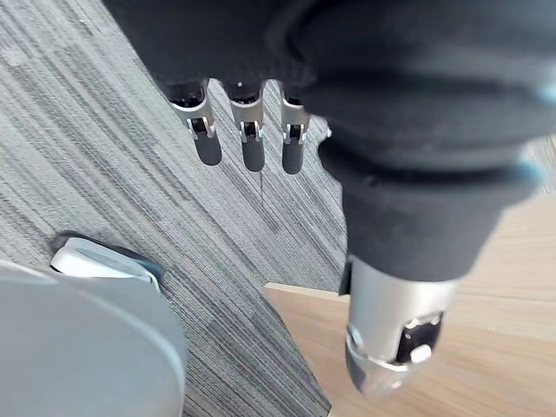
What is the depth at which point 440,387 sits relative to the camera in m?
0.326

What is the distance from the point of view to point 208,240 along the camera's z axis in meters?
0.611

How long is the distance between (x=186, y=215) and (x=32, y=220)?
253 millimetres

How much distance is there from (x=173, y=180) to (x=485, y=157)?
2.019 feet

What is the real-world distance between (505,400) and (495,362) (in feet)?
0.167

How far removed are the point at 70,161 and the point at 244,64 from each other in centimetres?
58.1

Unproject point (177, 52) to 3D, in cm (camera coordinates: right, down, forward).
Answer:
(-2.6, -3.9, 6.3)

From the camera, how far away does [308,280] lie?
29.60 inches

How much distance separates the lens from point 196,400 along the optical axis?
1.809 feet

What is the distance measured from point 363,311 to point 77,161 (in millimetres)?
607

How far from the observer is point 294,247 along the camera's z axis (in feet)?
2.427

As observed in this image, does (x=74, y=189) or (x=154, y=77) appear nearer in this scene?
(x=154, y=77)

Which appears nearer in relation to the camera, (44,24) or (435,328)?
(435,328)

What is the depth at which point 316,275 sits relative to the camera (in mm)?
769

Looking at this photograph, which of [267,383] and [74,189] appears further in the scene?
[267,383]

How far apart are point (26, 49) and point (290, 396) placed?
923mm

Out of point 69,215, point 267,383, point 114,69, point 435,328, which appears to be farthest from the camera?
point 267,383

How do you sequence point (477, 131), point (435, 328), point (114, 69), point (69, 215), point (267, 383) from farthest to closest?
1. point (267, 383)
2. point (114, 69)
3. point (69, 215)
4. point (435, 328)
5. point (477, 131)

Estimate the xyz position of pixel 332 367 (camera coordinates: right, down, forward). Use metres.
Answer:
(0.094, 0.311, 0.541)

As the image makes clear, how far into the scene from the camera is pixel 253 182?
69.6cm

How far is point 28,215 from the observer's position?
17.56 inches

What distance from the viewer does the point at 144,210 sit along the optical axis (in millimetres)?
545

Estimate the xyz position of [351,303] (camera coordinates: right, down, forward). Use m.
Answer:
(0.017, 0.023, 0.068)
